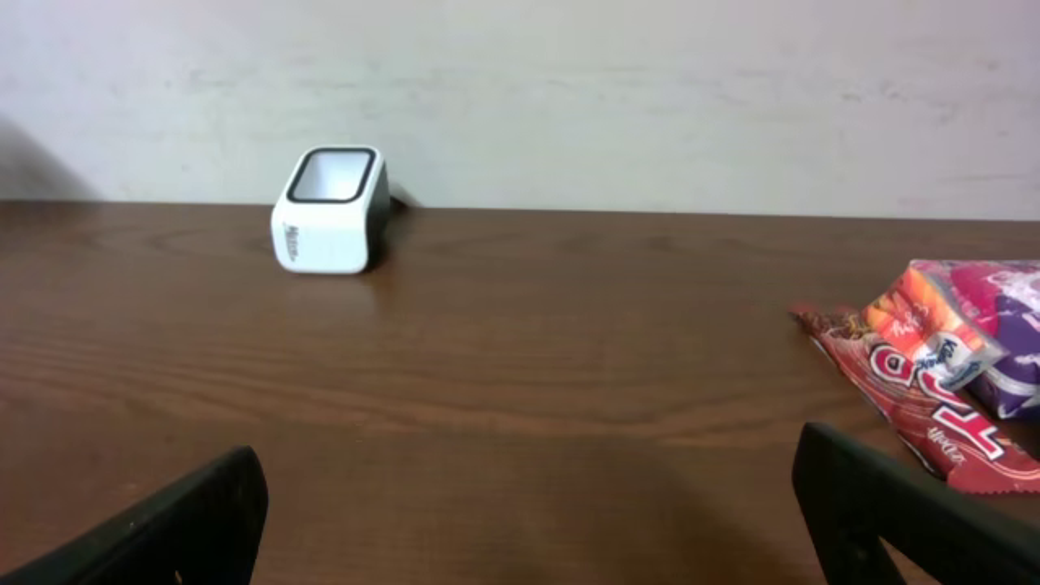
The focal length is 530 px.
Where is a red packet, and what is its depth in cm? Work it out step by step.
Position in the image: (930, 384)
Endpoints: (894, 428), (935, 380)
Size in the image = √((935 − 894)² + (428 − 380)²) = 63 px
True size ≈ 3.7 cm
Distance from the camera = focal length × true size ÷ size in the image = 530 × 3.7 ÷ 63 = 31.1 cm
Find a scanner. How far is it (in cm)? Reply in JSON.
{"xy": [329, 210], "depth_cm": 45.5}
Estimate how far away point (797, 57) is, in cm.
49.4
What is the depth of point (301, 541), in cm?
26.3
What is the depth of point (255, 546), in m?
0.090
